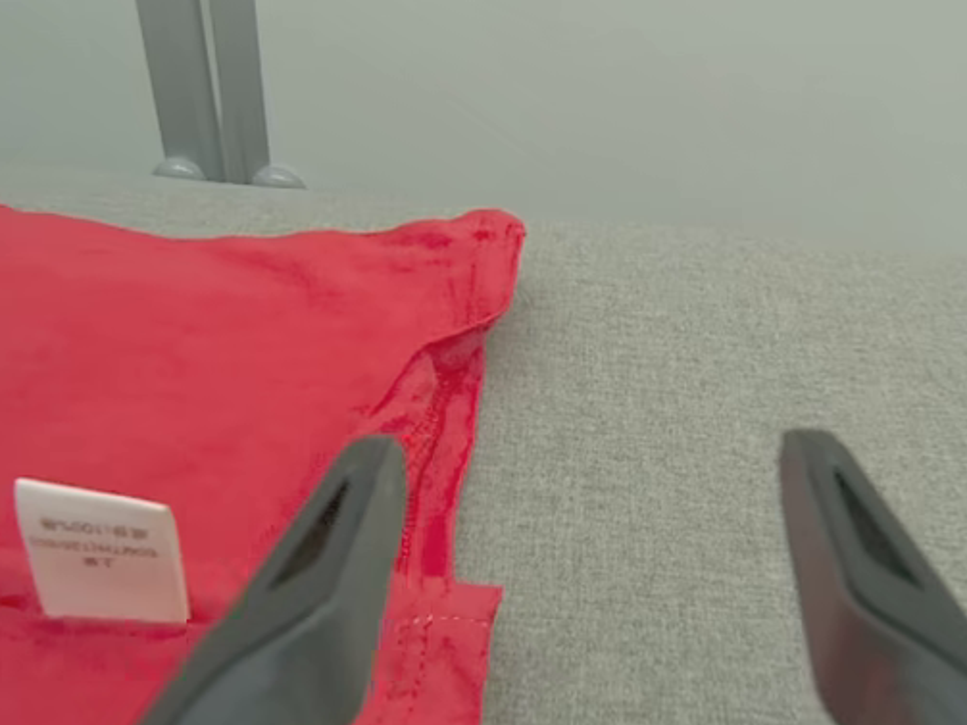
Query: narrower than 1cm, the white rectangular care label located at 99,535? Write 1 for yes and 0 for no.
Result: 0
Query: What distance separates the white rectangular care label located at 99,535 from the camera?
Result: 16.3cm.
